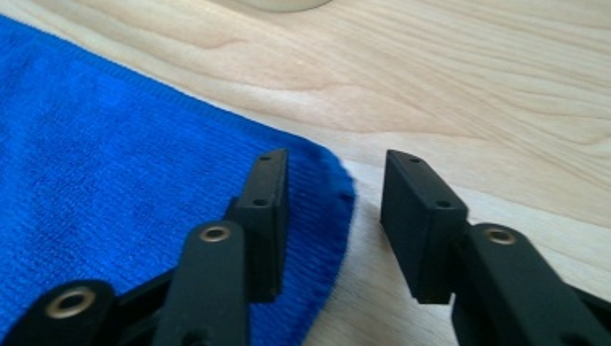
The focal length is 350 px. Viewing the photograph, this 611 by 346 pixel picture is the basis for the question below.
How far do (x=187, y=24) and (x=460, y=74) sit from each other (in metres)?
0.126

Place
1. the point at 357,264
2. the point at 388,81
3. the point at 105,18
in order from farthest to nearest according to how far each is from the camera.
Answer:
the point at 105,18, the point at 388,81, the point at 357,264

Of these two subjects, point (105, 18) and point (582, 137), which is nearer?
point (582, 137)

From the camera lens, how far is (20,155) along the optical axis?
0.128 meters

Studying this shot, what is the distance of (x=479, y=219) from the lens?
0.371 feet

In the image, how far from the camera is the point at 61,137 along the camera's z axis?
132mm

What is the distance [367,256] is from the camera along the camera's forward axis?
11.1 centimetres

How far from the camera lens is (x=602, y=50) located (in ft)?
0.487

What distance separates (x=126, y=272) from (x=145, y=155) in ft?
0.137

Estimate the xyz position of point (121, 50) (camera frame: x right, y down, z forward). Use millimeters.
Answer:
(-84, -56, 158)

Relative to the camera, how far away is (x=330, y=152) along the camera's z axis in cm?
12.6

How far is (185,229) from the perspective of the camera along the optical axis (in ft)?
0.376

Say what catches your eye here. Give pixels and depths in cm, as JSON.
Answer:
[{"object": "cloth", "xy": [89, 135], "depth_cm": 13.2}]

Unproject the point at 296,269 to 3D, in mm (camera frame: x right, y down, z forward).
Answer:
(-2, 26, 94)

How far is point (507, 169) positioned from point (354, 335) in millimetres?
77

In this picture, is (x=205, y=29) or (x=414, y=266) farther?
(x=205, y=29)

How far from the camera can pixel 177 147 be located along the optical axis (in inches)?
5.05

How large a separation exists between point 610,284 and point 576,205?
25 mm
